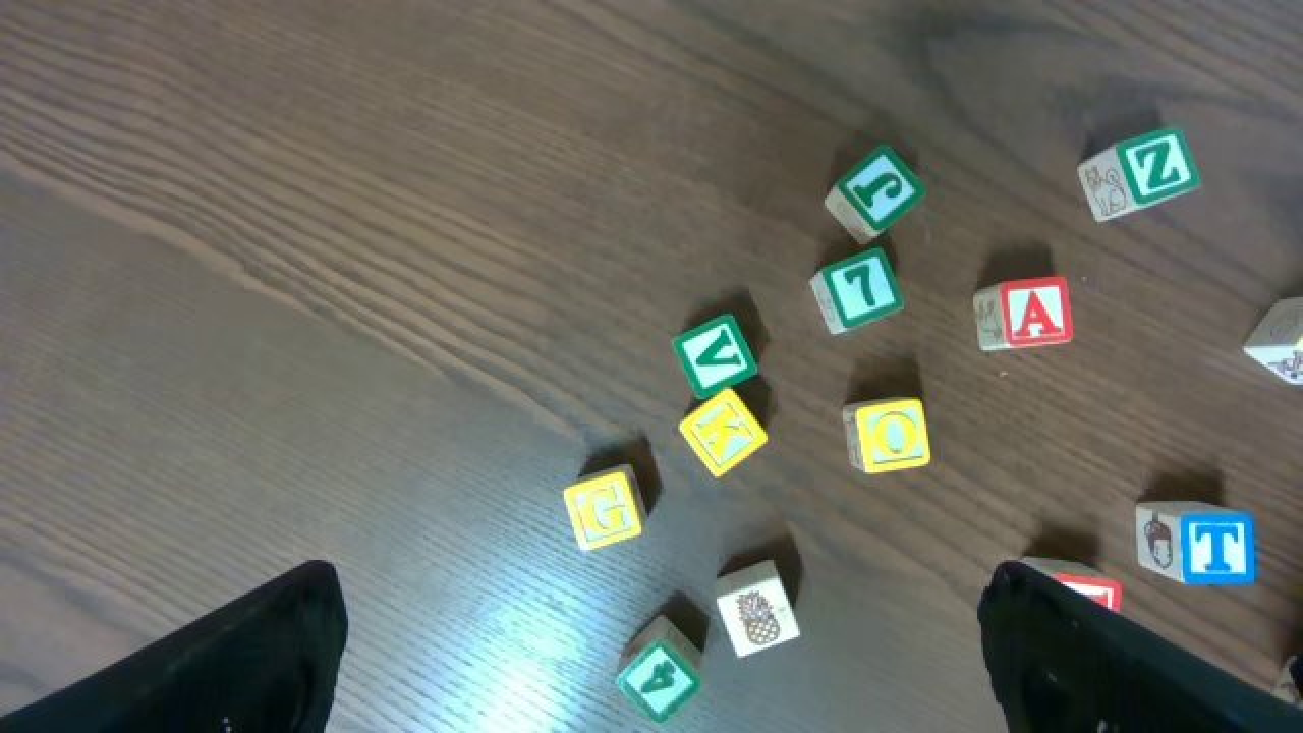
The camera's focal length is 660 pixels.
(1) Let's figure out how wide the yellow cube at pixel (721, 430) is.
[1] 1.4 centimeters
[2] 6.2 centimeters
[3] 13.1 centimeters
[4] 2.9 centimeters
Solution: [4] 2.9 centimeters
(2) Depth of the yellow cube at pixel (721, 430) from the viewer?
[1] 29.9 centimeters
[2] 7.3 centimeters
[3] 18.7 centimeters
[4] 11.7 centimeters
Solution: [1] 29.9 centimeters
